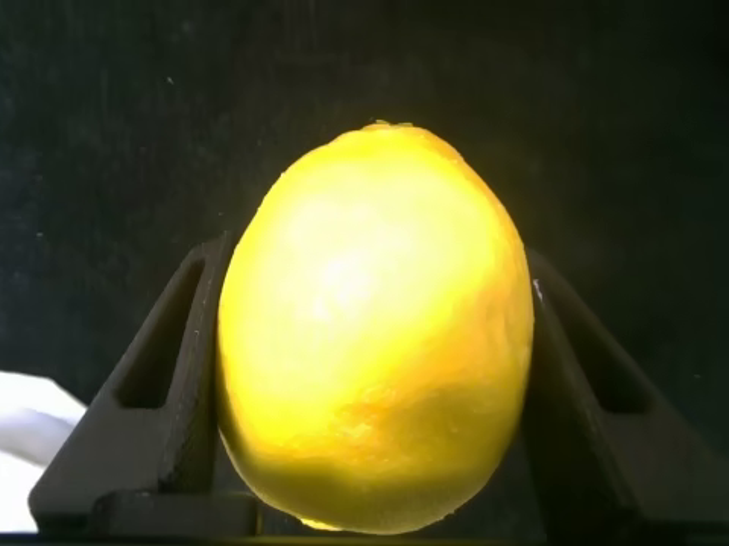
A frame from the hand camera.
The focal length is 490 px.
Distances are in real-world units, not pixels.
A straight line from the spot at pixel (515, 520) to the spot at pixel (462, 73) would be 14 cm long.
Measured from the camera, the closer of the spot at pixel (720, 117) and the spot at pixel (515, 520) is the spot at pixel (720, 117).
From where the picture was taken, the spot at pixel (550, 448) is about 9 cm away.
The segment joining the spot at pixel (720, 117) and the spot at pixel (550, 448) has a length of 11 cm.
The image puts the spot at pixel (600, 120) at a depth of 14 cm.
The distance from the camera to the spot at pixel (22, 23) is 12 cm.
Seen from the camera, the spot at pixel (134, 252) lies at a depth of 14 cm.
